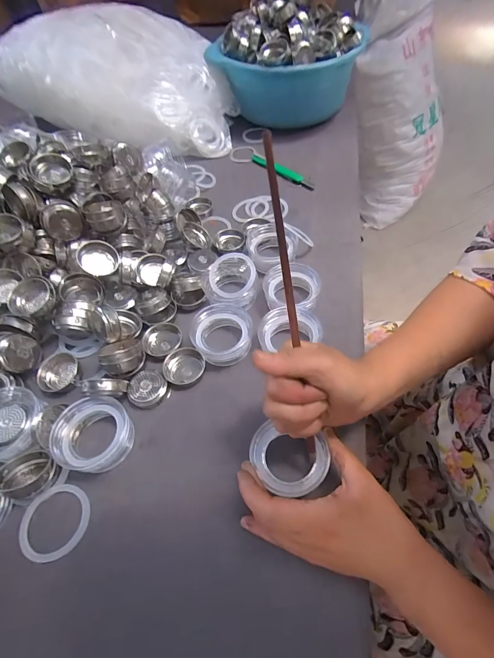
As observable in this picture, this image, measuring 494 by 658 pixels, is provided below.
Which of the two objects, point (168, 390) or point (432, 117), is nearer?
point (168, 390)

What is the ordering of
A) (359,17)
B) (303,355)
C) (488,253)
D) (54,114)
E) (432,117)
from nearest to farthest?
(303,355), (488,253), (54,114), (359,17), (432,117)

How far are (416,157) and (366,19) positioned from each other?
1.675ft

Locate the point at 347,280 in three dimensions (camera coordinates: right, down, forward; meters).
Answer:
(0.140, -0.064, 0.447)

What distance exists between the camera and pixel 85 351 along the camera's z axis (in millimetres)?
410

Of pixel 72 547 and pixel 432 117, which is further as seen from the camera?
pixel 432 117

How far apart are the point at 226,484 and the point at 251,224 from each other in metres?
0.363

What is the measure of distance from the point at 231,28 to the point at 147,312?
0.567 metres

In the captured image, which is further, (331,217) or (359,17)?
(359,17)

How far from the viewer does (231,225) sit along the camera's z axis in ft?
1.687

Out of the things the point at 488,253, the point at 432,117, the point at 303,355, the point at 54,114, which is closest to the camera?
the point at 303,355

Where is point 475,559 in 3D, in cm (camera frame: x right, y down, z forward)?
(21.5, 21.7, 28.9)

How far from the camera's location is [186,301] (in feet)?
1.466

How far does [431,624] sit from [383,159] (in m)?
1.482

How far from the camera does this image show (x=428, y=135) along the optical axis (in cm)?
129.8

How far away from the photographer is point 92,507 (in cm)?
30.4

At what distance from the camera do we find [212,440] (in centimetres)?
33.0

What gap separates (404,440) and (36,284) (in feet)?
1.529

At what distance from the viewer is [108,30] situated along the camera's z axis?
578 mm

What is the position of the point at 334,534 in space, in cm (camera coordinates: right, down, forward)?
(6.2, 14.4, 22.2)

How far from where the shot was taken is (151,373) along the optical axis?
1.195ft

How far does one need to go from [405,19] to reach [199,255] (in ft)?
4.072

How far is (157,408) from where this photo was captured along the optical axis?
0.355 m
